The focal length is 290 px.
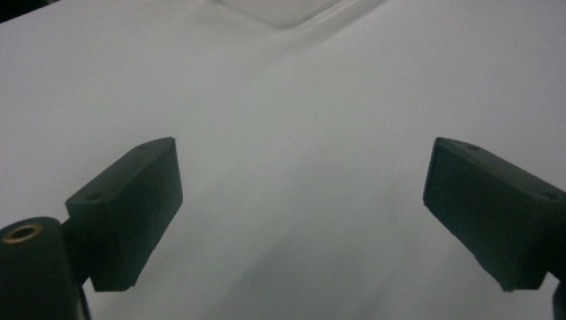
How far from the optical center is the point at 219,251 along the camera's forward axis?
131mm

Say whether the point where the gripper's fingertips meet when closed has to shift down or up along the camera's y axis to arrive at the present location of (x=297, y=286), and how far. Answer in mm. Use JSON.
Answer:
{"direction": "down", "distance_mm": 50}

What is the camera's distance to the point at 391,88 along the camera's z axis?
0.613 ft

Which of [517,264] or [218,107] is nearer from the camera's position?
[517,264]

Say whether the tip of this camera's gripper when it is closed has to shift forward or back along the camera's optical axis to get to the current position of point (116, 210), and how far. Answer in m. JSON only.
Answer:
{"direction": "back", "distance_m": 0.045}

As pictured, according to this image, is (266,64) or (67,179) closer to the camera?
(67,179)

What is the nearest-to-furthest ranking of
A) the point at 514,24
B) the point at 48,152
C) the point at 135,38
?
1. the point at 48,152
2. the point at 514,24
3. the point at 135,38

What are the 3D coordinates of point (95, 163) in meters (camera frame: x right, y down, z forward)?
(-0.112, 0.002, 0.172)

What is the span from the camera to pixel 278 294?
0.117 m

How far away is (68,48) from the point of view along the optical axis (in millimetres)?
270

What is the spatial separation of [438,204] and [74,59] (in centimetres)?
30.5

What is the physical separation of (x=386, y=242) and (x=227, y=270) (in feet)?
0.231

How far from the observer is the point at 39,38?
0.289m

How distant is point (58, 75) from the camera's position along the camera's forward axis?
0.791 feet

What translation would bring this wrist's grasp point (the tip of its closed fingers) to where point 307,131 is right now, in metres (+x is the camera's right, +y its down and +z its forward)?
(0.005, -0.019, 0.060)

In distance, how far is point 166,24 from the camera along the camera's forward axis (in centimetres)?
27.9

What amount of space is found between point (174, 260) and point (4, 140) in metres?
0.163

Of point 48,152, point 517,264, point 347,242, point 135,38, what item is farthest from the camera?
point 135,38

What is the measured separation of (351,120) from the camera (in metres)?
0.174

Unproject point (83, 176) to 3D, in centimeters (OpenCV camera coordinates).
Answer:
(-11.6, 0.9, 16.6)

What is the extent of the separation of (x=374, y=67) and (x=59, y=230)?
0.644 ft

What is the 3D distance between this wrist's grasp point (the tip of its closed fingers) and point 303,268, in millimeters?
45

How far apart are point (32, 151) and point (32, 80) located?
0.314 feet

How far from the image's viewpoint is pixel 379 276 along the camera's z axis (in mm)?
118

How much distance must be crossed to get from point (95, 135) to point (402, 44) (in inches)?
8.83

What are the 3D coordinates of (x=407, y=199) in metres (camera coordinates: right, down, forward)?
(0.060, 0.019, 0.138)

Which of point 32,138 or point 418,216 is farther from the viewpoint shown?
point 32,138
